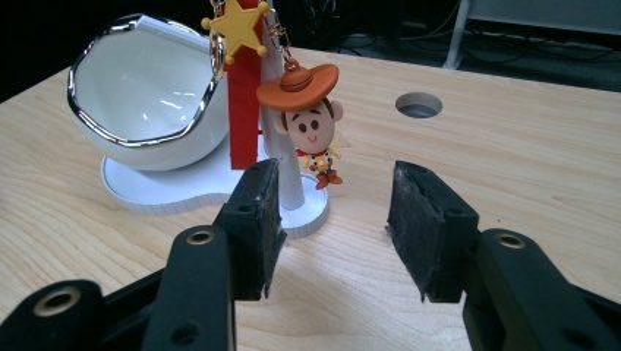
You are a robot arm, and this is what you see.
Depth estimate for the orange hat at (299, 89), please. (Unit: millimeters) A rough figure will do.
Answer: 155
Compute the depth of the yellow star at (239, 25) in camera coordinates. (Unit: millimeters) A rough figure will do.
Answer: 137
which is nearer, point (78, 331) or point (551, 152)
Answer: point (78, 331)
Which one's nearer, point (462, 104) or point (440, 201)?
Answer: point (440, 201)
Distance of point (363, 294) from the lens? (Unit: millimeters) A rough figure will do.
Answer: 214
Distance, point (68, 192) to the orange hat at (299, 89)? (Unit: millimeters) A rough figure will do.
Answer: 290
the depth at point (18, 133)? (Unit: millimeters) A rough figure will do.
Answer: 398
